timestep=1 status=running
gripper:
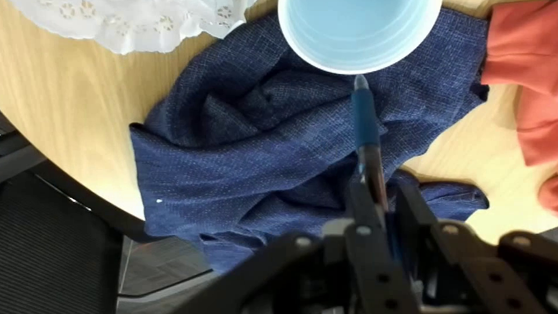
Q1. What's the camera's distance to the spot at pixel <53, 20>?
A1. The depth at the spot at pixel <53, 20> is 363 mm.

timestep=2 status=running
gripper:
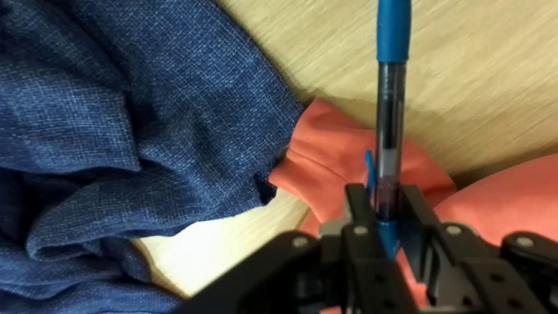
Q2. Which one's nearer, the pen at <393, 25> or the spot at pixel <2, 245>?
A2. Of the pen at <393, 25> and the spot at pixel <2, 245>, nearest the camera position is the pen at <393, 25>.

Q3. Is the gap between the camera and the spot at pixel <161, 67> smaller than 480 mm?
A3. yes

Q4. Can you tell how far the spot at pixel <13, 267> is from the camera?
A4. The depth of the spot at pixel <13, 267> is 377 mm.

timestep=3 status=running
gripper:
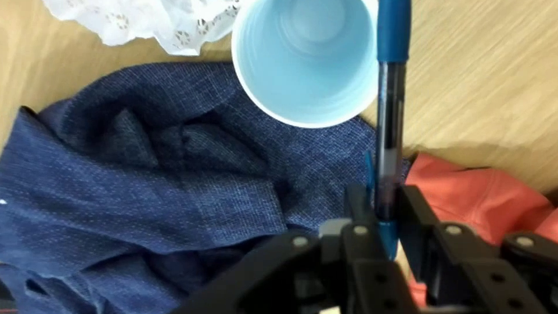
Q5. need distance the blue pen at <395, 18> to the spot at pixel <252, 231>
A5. The segment joining the blue pen at <395, 18> and the spot at pixel <252, 231> has a length of 329 mm.

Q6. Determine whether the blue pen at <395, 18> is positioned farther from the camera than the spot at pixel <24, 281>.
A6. no

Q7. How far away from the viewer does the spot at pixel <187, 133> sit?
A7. The spot at pixel <187, 133> appears at a camera distance of 395 mm.

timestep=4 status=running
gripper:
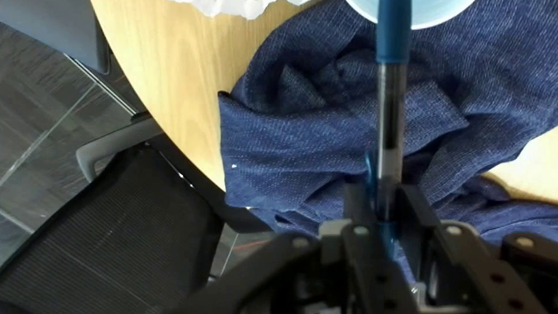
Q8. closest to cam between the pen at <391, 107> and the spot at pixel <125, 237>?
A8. Comparing how far the pen at <391, 107> and the spot at pixel <125, 237> are from the camera, the nearer is the pen at <391, 107>.

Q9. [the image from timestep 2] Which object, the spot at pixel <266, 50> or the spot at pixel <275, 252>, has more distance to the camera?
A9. Of the spot at pixel <266, 50> and the spot at pixel <275, 252>, the camera is farther from the spot at pixel <266, 50>.

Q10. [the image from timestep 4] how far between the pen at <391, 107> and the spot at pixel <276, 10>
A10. A string stretched from the pen at <391, 107> to the spot at pixel <276, 10> would measure 315 mm.

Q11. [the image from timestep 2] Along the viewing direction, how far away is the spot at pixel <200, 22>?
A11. The spot at pixel <200, 22> has a depth from the camera of 320 mm.

